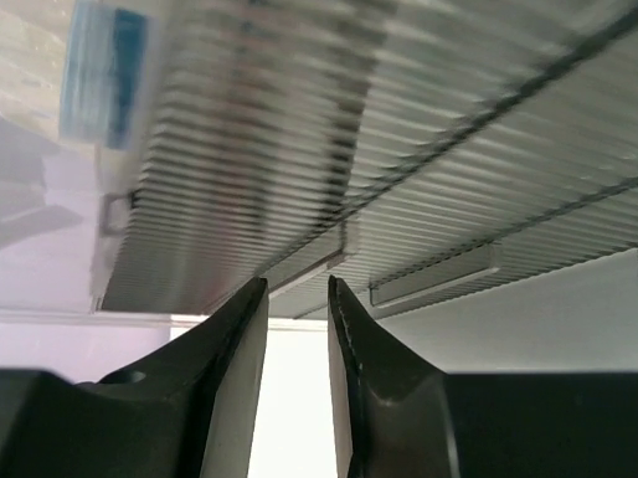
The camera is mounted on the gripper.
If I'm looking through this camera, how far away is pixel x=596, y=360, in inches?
6.7 inches
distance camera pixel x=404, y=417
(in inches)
1.7 inches
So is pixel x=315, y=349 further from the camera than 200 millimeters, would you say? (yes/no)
yes
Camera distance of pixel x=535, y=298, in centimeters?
19.5 centimeters
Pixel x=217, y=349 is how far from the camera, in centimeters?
9.0 centimeters
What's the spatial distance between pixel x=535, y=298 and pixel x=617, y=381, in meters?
0.175 meters
